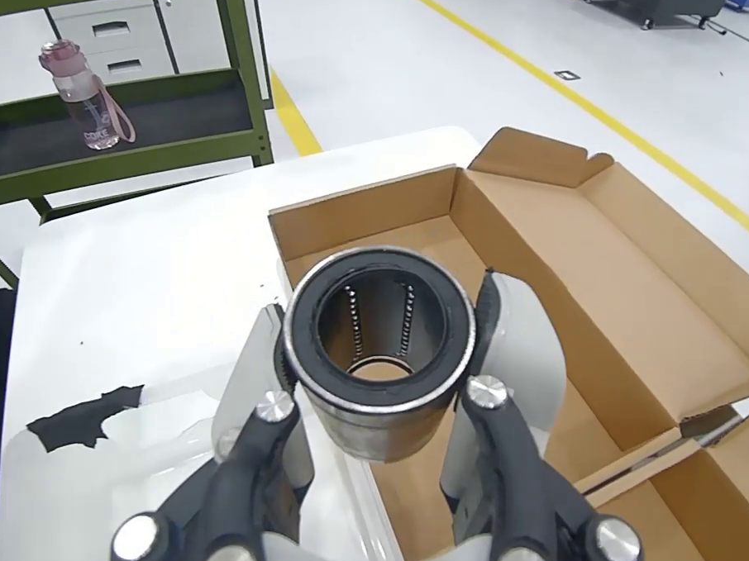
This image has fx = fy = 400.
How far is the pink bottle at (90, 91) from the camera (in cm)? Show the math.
True size ≈ 8.8 cm
Edge pixels: (66, 105), (104, 84)
Size in pixels = √((104 - 66)² + (105 - 84)²) = 43 px
Distance from the camera = focal length · true size / size in pixels = 400 · 8.8 / 43 = 81.9 cm
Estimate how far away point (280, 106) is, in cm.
175.3
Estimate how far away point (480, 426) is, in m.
0.083
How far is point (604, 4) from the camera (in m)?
2.776
